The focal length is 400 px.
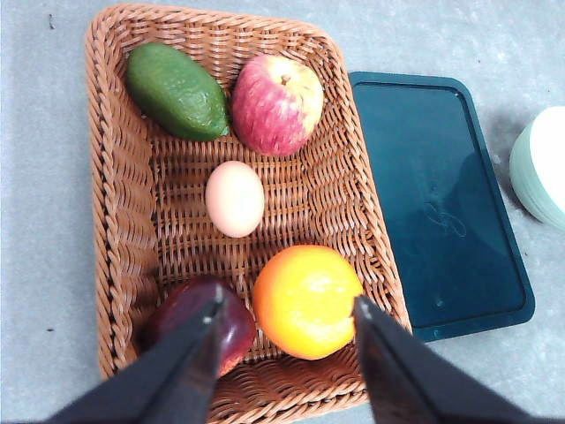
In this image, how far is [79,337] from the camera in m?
0.27

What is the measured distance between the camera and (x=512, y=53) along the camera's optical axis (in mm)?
525

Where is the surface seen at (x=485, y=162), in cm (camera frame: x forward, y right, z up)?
(44.0, 21.0, 5.4)

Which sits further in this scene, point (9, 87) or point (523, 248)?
point (523, 248)

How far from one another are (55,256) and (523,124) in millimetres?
510

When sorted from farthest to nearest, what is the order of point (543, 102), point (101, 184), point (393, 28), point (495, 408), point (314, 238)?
point (543, 102) > point (393, 28) > point (314, 238) > point (101, 184) > point (495, 408)

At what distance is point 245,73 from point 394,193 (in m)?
0.18

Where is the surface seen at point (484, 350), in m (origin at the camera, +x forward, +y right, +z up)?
(0.371, 0.175, -0.128)

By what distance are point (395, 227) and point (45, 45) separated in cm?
33.9

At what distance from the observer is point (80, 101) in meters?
0.32

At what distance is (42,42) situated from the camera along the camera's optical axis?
0.33 m

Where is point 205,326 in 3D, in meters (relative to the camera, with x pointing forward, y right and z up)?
(0.103, -0.023, -0.030)

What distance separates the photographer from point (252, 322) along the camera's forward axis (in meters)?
0.25

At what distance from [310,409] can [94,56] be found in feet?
0.88

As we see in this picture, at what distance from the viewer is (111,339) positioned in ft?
0.73

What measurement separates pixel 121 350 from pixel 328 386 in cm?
12.6

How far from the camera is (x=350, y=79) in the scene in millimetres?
415

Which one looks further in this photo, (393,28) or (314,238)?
(393,28)

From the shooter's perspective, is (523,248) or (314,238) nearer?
(314,238)

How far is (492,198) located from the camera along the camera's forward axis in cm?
42.9

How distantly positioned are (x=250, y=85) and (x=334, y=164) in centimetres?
9.3

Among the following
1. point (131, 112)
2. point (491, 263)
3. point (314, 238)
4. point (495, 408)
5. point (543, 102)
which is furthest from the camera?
point (543, 102)

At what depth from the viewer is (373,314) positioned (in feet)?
0.36
